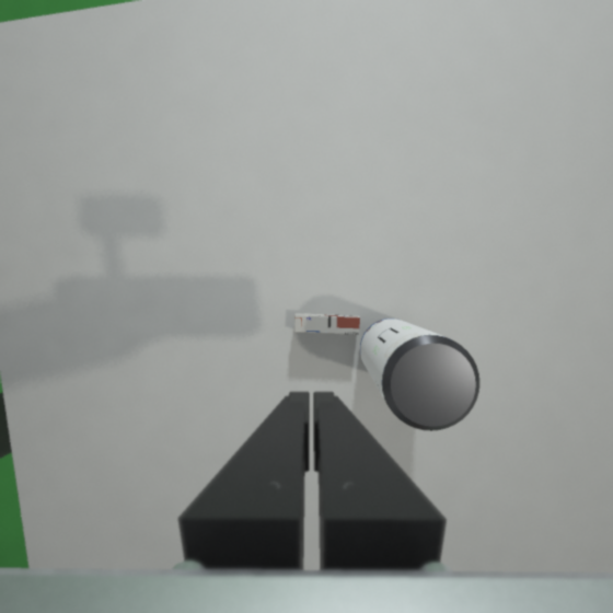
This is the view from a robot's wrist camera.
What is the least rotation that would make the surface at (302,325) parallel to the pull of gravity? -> 89°.
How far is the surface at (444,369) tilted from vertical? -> 90°.
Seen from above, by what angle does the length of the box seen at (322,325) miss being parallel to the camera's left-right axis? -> 2°.
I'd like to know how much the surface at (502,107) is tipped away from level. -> 0°.
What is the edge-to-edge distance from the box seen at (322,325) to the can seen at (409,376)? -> 5 mm.
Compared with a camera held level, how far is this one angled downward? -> 87°.
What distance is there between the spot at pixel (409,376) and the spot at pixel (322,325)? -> 123 mm.
